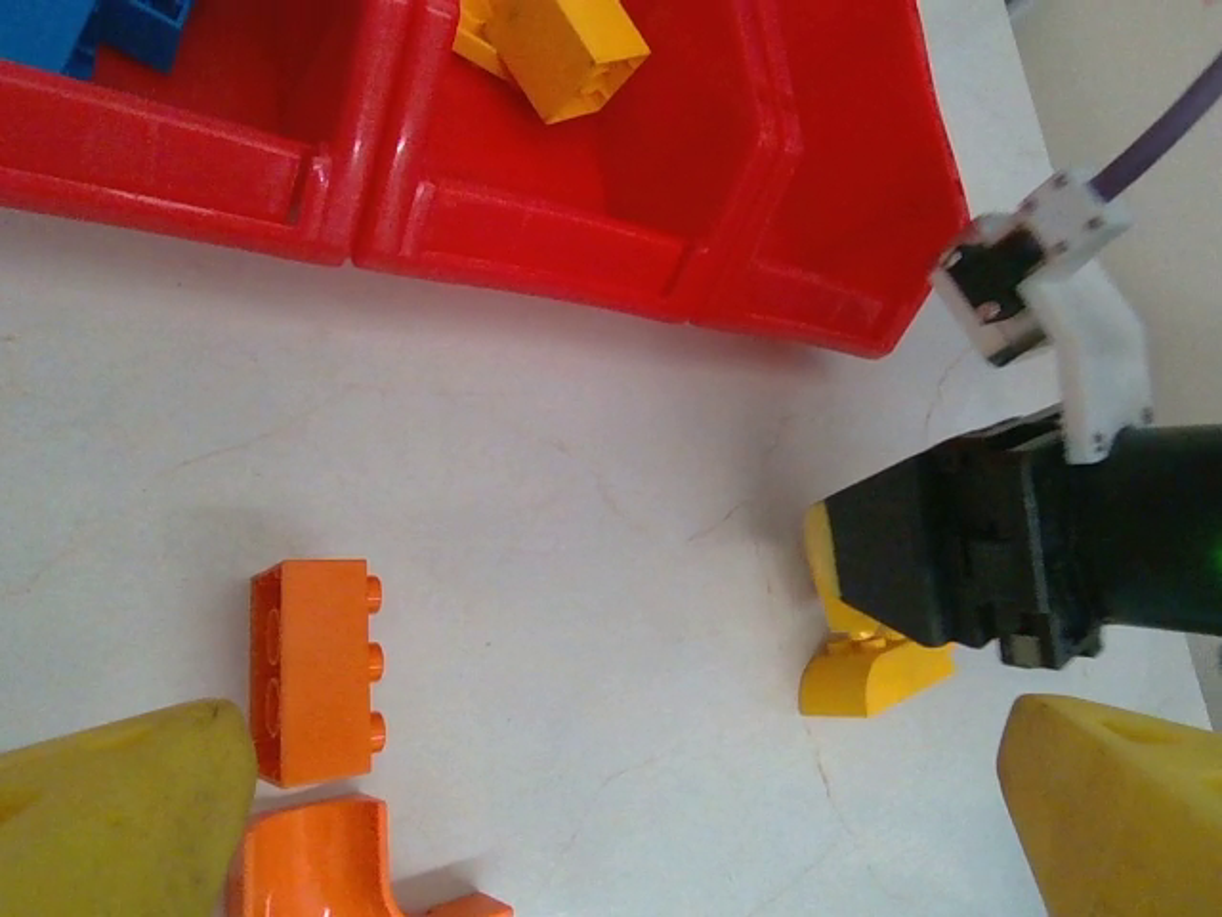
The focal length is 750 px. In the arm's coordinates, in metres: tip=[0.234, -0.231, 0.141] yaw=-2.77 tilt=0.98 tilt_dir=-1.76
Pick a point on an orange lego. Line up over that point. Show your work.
Orange lego: pixel (316, 730)
Spot straight below the gripper: (355, 728)
Gap right in the picture ≈ -0.009 m
Gap up in the picture ≈ -0.001 m
Picture right, in the arm's axes = (cos(yaw), sin(yaw)) = (cos(-2.77), sin(-2.77)) = (-0.932, -0.363)
Picture up, in the arm's axes = (-sin(yaw), cos(yaw)) = (0.363, -0.932)
Move = gap right × picture right + gap up × picture up = -0.009 × (-0.932, -0.363) + (-0.001) × (0.363, -0.932) = (0.008, 0.004) m
Target = tip + move = (0.234, -0.231) + (0.008, 0.004) = (0.242, -0.227) m
Distance to move = √(0.008² + 0.004²) = 0.009 m
Lined up to begin with (within 0.02 m)? 0.009 < 0.02, so yes
